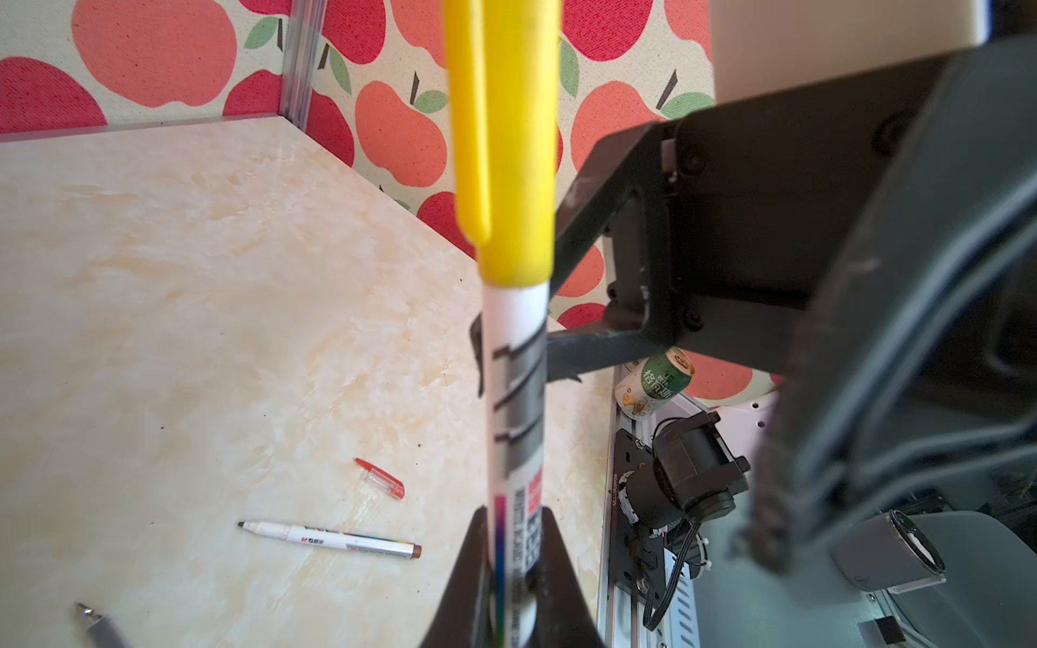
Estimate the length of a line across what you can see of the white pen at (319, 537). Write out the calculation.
True size ≈ 13.4 cm
Edge pixels: (237, 524), (421, 553)
Size in pixels = √((421 - 237)² + (553 - 524)²) = 186 px
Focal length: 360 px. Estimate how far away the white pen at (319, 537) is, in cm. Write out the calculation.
Depth = focal length × true size / size in pixels = 360 × 13.4 / 186 = 25.9 cm
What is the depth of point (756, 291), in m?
0.103
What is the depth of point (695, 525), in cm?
36.8
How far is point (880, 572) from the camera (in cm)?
55.6
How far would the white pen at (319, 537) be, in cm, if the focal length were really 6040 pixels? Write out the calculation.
Depth = focal length × true size / size in pixels = 6040 × 13.4 / 186 = 435.1 cm
